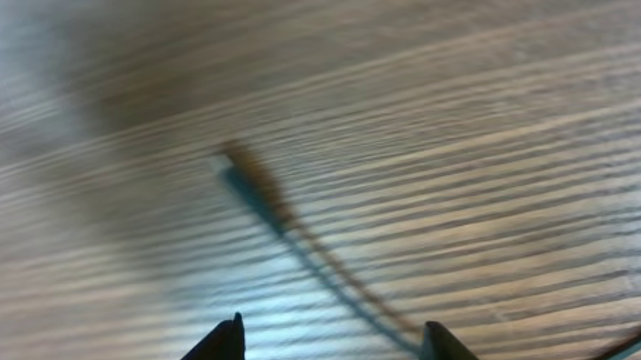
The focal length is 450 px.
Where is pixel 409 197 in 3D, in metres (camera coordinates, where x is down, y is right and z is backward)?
(0.007, 0.033, -0.163)

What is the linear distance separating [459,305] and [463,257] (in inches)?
0.84

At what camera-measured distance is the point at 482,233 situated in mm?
161

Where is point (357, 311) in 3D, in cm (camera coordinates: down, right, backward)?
(5.4, 1.5, -18.5)

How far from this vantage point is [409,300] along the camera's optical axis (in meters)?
0.18

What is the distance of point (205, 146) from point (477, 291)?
0.12 metres

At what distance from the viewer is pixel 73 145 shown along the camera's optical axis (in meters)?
0.19

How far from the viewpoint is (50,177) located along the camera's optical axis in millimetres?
198

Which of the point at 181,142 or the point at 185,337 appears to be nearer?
the point at 181,142

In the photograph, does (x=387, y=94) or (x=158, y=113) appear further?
(x=158, y=113)

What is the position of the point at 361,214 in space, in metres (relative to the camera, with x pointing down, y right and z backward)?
(0.013, 0.016, -0.170)

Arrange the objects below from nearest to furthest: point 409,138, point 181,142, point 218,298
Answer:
1. point 409,138
2. point 181,142
3. point 218,298

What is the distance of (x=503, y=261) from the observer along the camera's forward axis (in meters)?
0.16

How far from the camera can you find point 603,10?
129 mm

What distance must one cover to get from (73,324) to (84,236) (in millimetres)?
55

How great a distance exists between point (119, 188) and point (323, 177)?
0.09 meters

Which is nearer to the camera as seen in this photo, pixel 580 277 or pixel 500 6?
pixel 500 6

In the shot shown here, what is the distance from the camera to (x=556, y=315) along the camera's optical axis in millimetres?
165

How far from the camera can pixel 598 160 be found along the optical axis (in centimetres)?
14.3

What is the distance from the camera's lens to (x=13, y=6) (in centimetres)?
17.4

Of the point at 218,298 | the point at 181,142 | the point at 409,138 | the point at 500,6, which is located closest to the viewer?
the point at 500,6

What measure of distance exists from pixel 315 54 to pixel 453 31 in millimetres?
46

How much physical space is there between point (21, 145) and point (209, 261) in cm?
9.6
